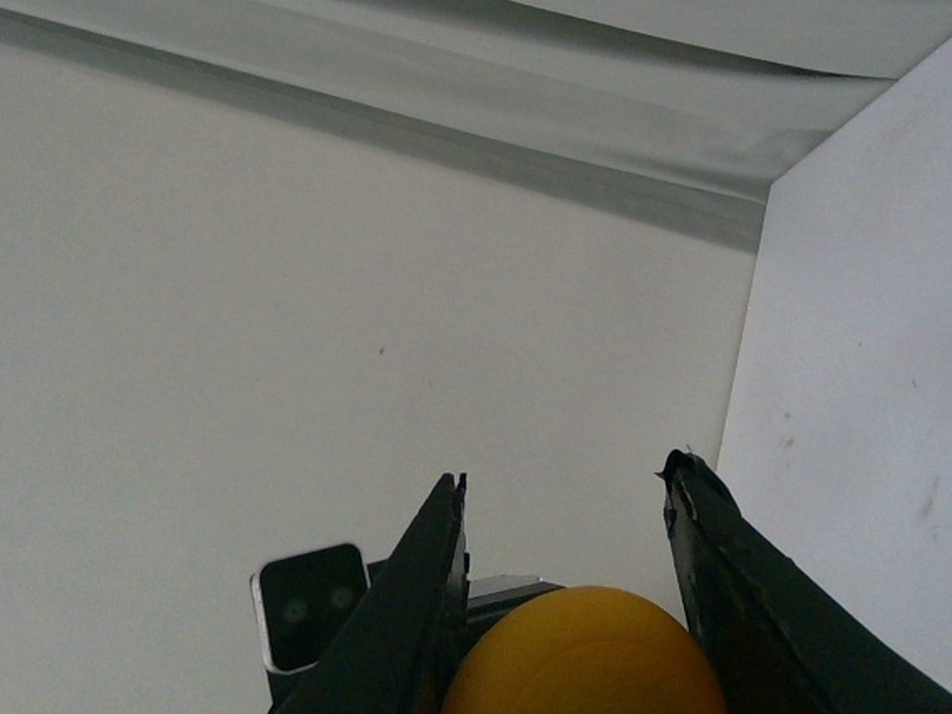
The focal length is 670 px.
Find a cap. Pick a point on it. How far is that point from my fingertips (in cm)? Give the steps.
Where the fingertips would meet: pixel (536, 485), depth ≈ 10.0 cm
Cap: pixel (584, 662), depth ≈ 7.2 cm
Ahead = object depth - fingertip depth = 7.2 - 10.0 = -2.8 cm
Right of the fingertips ≈ 0.3 cm
Down from the fingertips ≈ 1.3 cm
Total distance = √(ahead² + right² + down²) = √((-2.8)² + 0.3² + 1.3²) = 3.1 cm
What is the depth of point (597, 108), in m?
0.714
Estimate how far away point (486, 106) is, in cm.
75.9
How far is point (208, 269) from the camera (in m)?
0.798
